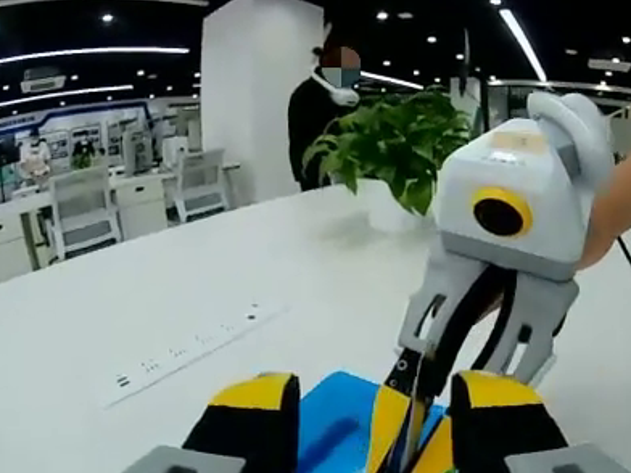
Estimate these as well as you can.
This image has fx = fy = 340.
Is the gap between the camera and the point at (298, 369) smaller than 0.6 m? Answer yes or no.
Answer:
yes
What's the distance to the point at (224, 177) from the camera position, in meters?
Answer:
2.901 m
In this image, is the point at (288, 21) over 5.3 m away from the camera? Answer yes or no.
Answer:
no
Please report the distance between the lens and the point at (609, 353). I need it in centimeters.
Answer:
26.2 cm
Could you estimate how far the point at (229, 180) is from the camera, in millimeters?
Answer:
3029 mm
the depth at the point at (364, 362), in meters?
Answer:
0.344 m
